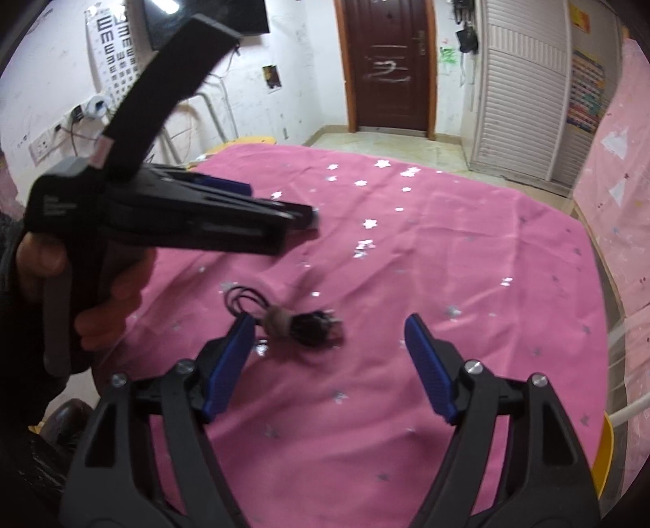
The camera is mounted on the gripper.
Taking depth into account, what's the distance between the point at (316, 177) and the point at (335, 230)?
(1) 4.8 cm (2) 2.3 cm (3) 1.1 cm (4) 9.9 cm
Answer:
4
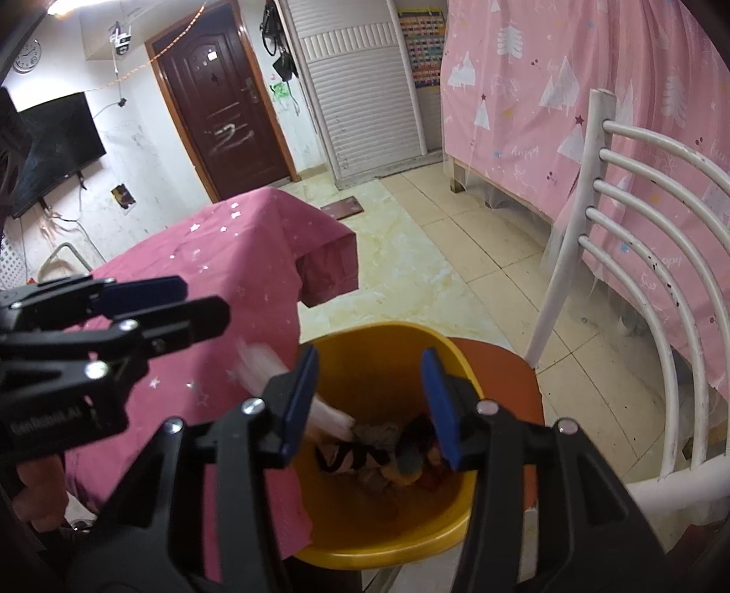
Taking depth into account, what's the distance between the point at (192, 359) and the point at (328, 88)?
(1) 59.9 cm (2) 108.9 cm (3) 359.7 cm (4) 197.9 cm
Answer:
4
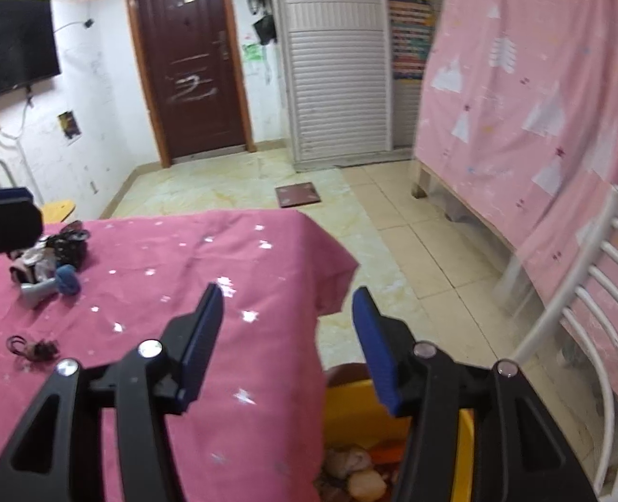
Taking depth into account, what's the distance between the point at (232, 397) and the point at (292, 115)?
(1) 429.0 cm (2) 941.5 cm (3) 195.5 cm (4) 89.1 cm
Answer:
3
